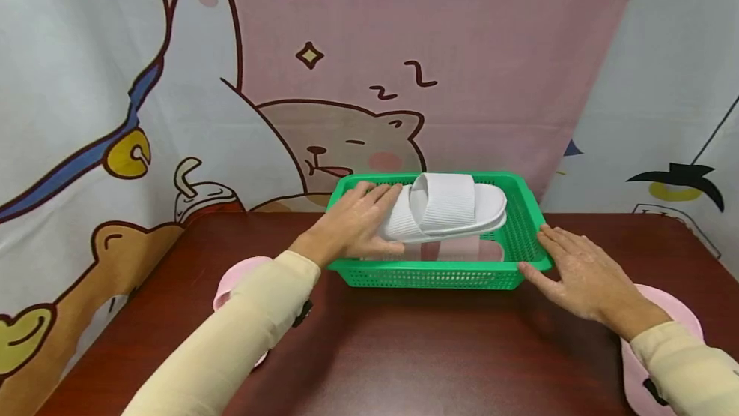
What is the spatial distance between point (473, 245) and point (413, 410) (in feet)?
0.919

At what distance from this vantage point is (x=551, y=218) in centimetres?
76.9

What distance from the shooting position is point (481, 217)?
0.489 m

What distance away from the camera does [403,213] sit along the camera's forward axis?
1.625 ft

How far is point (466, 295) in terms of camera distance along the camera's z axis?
57.0 cm

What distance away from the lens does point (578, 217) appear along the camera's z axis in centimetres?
75.1

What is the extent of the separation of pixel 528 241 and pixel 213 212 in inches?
25.99

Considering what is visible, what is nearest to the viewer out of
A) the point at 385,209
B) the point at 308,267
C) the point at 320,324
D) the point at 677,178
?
the point at 308,267

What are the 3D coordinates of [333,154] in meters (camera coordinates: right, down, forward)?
(-0.068, -0.110, 0.668)

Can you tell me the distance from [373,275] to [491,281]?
18.5 cm

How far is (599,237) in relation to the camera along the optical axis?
2.361 feet

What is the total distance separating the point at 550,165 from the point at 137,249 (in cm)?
74.4

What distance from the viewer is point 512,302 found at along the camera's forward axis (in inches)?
21.48

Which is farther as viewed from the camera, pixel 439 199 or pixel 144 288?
pixel 144 288

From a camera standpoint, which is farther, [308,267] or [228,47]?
[228,47]

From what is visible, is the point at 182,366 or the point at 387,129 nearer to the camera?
the point at 182,366

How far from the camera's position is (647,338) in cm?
33.4

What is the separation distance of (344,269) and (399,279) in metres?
0.088

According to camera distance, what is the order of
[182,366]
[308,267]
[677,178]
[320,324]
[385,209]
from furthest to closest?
1. [677,178]
2. [320,324]
3. [385,209]
4. [308,267]
5. [182,366]

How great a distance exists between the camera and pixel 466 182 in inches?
20.16

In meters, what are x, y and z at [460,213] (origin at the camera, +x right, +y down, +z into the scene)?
(0.127, 0.008, 0.486)

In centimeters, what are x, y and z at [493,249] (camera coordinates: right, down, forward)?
(20.7, 7.7, 57.6)

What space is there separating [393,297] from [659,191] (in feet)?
1.805
